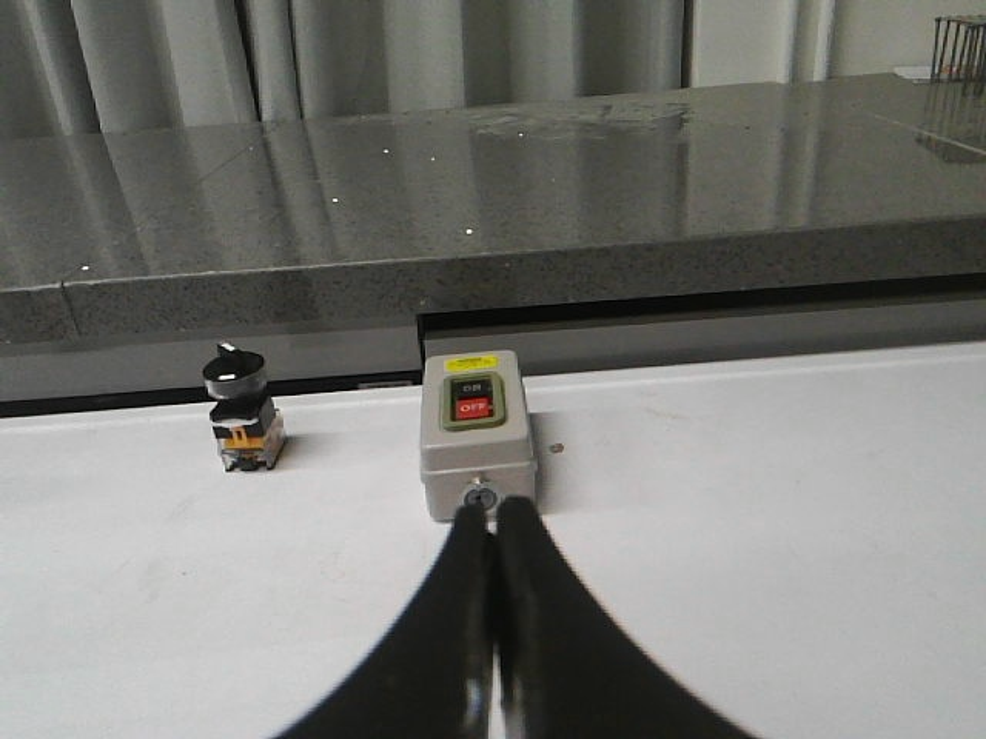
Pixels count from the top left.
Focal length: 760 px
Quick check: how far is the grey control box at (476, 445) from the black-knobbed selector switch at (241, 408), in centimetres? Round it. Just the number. 15
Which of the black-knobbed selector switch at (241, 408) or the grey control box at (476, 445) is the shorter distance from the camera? grey control box
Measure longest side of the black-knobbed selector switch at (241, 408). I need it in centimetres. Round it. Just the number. 7
